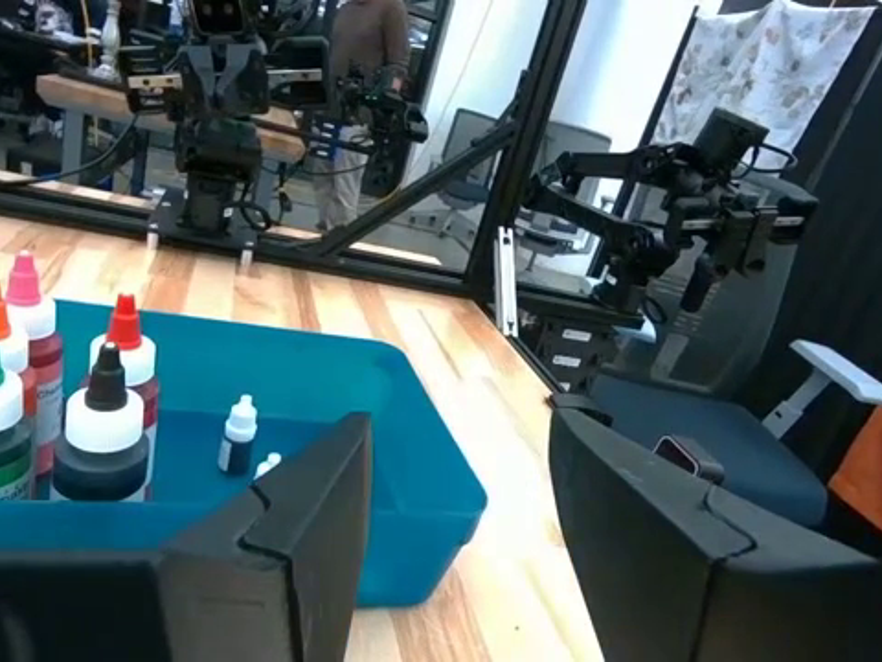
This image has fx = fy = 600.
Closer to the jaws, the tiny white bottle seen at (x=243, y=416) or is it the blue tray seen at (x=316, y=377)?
The tiny white bottle.
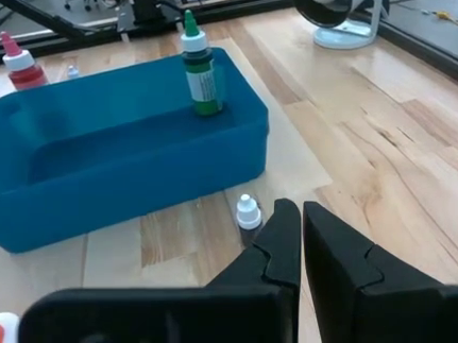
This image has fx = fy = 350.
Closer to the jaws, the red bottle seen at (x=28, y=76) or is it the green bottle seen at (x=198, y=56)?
The green bottle.
